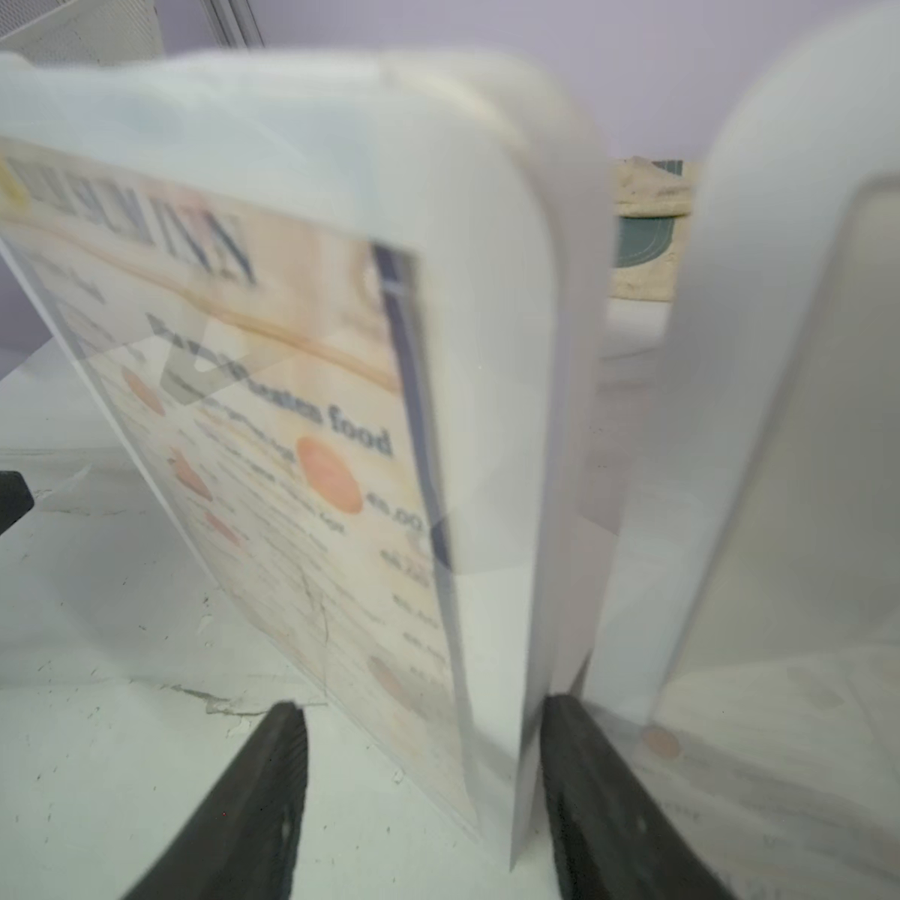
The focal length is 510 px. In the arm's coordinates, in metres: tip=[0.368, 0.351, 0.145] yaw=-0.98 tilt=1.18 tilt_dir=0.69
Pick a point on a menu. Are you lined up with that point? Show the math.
Menu: at (234, 320)
Spot straight below the gripper: (462, 773)
Error right in the image ~ -0.012 m
Error up in the image ~ 0.036 m
Image right, in the arm's axes = (cos(yaw), sin(yaw)) = (cos(-0.98), sin(-0.98)) = (0.557, -0.830)
Image up, in the arm's axes = (-sin(yaw), cos(yaw)) = (0.830, 0.557)
Move = error right * image right + error up * image up = -0.012 * (0.557, -0.830) + 0.036 * (0.830, 0.557) = (0.023, 0.030) m
Target = tip + move = (0.368, 0.351) + (0.023, 0.030) = (0.391, 0.381) m
Length of the move = sqrt(0.023**2 + 0.030**2) = 0.038 m
Lined up (within 0.02 m)? 0.038 >= 0.02, so no
